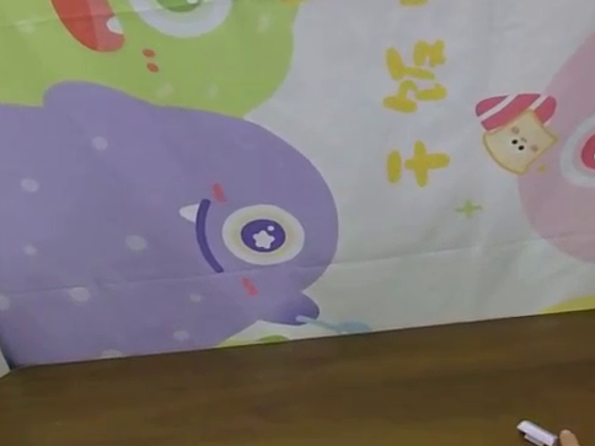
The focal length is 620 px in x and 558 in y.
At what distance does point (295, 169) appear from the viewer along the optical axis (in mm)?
593

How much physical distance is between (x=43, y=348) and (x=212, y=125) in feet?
1.24

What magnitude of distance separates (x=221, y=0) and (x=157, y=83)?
9.1 centimetres

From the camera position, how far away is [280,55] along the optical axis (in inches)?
20.87

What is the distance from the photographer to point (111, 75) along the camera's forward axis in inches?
21.22

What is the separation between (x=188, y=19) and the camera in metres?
0.51

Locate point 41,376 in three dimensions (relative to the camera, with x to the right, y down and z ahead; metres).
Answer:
(-0.301, 0.201, 0.725)

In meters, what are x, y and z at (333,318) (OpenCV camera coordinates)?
(0.042, 0.123, 0.704)

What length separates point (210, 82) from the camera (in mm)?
543

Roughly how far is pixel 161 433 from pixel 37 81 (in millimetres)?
382

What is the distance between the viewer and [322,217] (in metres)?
0.62

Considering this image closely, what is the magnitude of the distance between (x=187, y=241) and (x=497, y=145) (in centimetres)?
32.1

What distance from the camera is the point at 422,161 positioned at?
591mm

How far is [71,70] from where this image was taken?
1.765 ft

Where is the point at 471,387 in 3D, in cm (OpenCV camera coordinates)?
(17.6, 18.5, 60.3)

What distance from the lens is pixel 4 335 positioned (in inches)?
27.99
